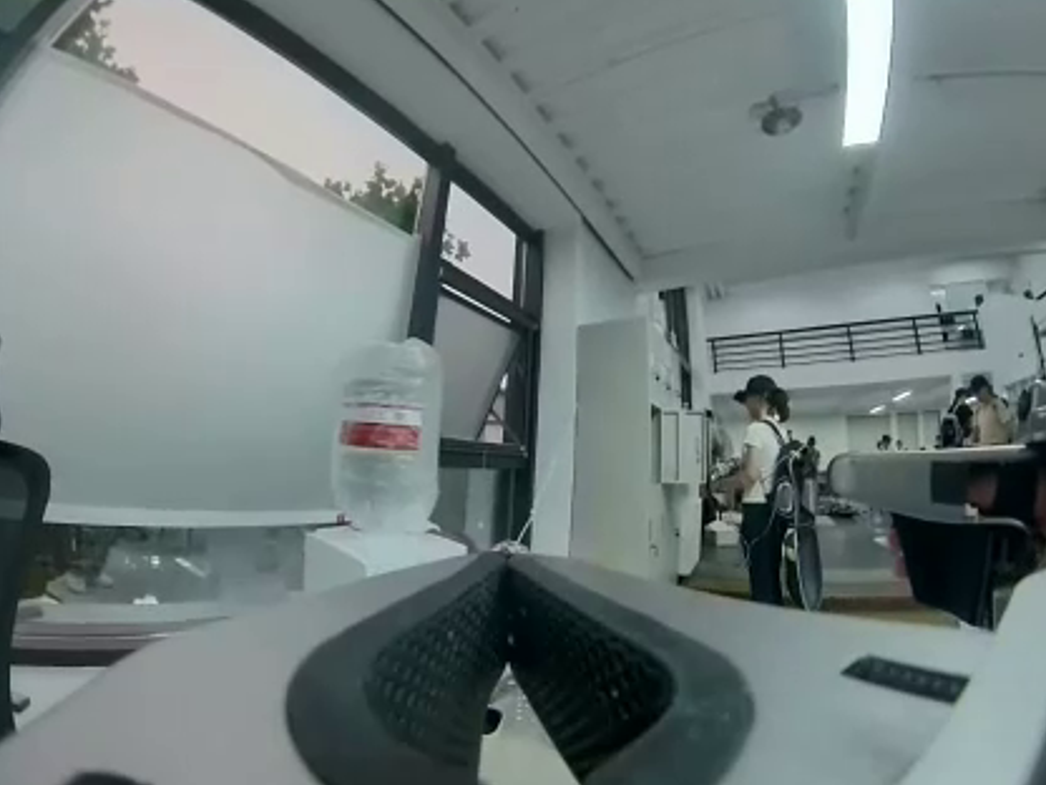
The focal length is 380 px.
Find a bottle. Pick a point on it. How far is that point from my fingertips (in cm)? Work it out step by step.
Where the fingertips would meet: at (530, 543), depth ≈ 11.0 cm
Bottle: at (388, 426), depth ≈ 82.9 cm
Ahead = object depth − fingertip depth = 82.9 − 11.0 = 71.9 cm
Right of the fingertips ≈ -26.8 cm
Down from the fingertips ≈ 7.8 cm
Straight-line distance = √(ahead² + right² + down²) = √(71.9² + (-26.8)² + 7.8²) = 77.1 cm
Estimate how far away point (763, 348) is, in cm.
696.7
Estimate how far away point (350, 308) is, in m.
1.405
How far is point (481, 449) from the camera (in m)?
1.883
